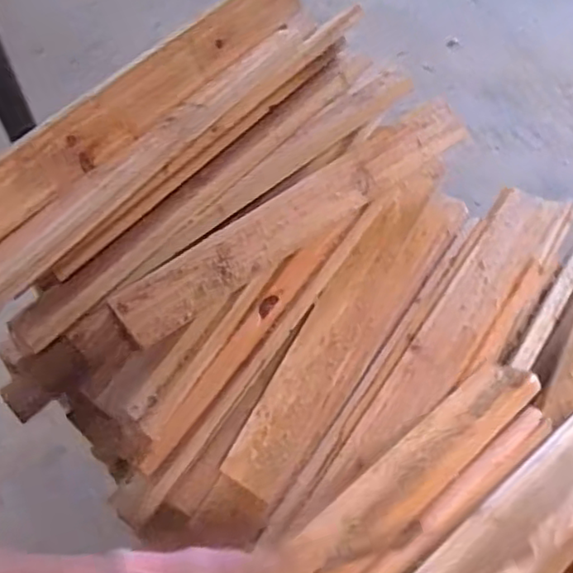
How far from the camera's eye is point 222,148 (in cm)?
73.6

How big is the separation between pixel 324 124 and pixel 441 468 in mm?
422

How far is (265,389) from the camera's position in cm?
69.9

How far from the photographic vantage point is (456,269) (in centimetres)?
76.6

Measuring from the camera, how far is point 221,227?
27.70 inches

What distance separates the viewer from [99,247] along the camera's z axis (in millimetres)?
687

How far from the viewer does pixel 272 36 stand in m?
0.764

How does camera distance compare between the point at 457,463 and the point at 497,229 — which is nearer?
the point at 457,463

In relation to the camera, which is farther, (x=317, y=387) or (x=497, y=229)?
(x=497, y=229)

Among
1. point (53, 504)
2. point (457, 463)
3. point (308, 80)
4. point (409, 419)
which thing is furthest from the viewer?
point (308, 80)

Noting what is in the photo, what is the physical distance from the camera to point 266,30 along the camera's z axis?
77.3cm

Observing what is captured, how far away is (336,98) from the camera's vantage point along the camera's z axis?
78.2cm

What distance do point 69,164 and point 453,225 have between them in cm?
47.6

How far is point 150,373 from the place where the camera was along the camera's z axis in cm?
65.7

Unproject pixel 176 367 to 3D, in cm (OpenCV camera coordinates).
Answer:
(-11.3, 8.3, 65.5)

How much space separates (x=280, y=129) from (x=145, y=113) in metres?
0.166

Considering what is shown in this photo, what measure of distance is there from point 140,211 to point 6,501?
36.0 centimetres

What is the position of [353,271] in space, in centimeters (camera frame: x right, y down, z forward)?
(8.0, -1.8, 76.1)

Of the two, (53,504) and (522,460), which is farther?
(53,504)

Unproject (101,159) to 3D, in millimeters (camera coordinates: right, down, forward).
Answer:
(-194, -132, 666)

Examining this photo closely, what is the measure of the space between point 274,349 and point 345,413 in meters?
0.105

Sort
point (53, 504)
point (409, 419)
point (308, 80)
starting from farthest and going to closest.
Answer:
point (308, 80) → point (53, 504) → point (409, 419)

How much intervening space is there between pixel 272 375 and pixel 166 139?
0.280 metres
